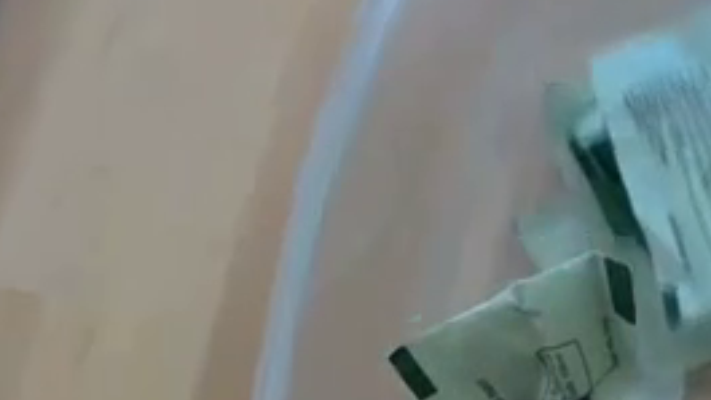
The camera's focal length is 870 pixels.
how much behind the spot at (x=460, y=146) is the spot at (x=138, y=12)
(in inches) Just the number.
2
Please report the distance between the lens and the spot at (x=425, y=4). (in inches) Just the number.
8
Find the distance between the spot at (x=417, y=291) and the camera. (in inches) Just the number.
6
What depth would a depth sensor at the camera report for the spot at (x=242, y=251), in inches? Just the number.
7
Can you measure the spot at (x=425, y=4) to the spot at (x=138, y=12), in inches? Just the number.
3
